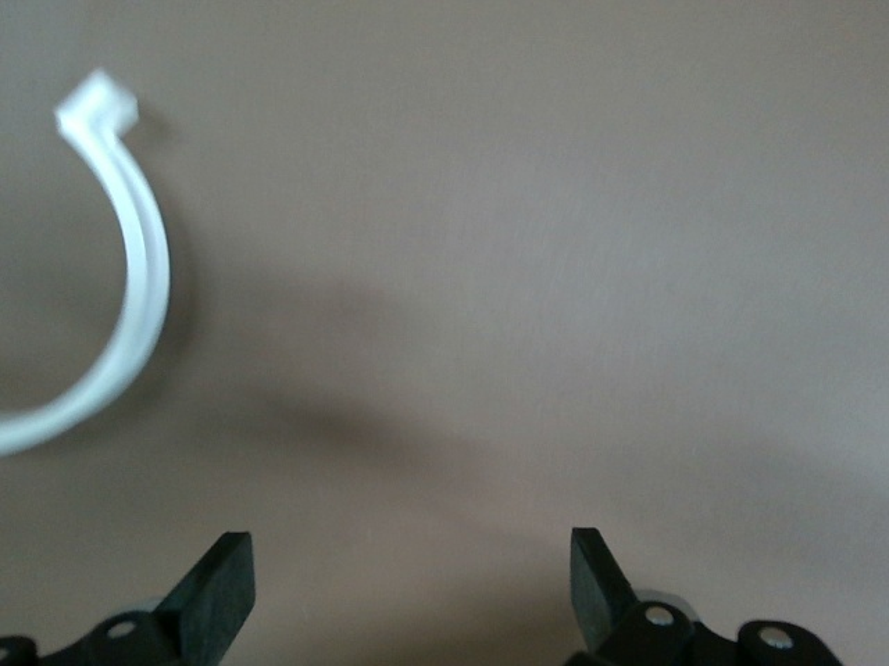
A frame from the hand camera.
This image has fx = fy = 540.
Is the curved strip leftward or rightward of the gripper?
left
